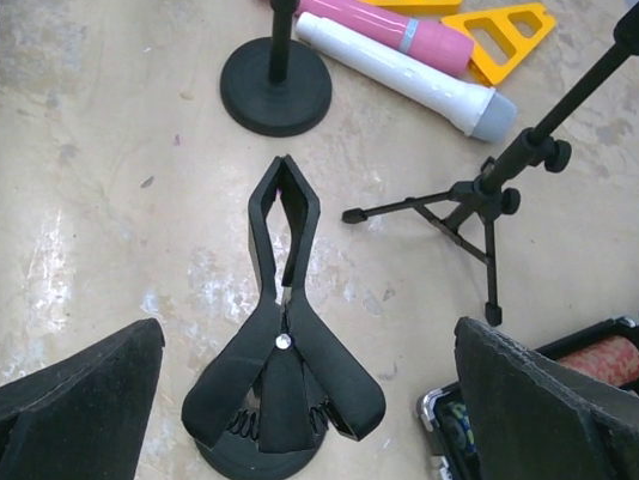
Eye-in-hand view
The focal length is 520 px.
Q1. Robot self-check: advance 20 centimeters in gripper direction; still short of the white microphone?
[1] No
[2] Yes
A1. 2

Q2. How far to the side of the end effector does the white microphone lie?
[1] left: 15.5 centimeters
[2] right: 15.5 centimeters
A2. 2

